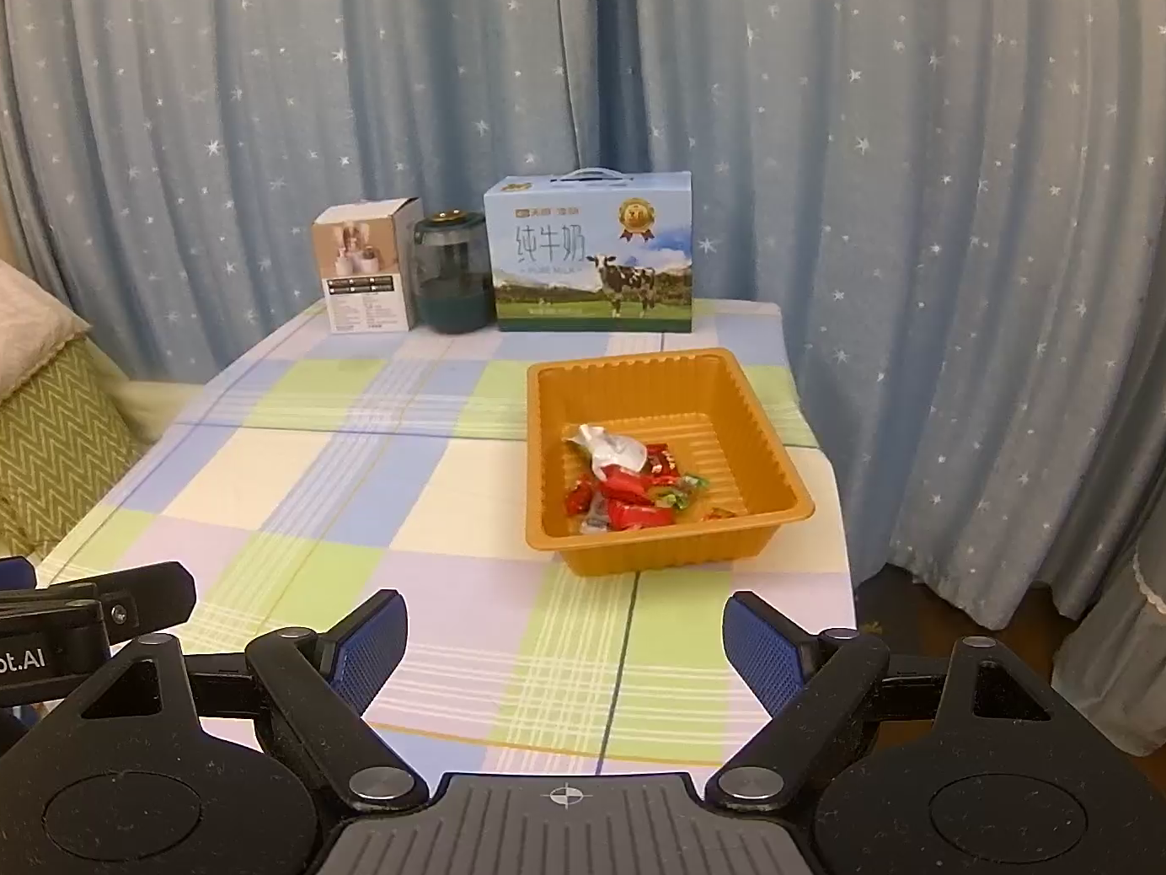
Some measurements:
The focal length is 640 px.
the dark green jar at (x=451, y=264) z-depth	0.870m
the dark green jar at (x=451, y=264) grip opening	0.110m
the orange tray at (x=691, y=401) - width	0.219m
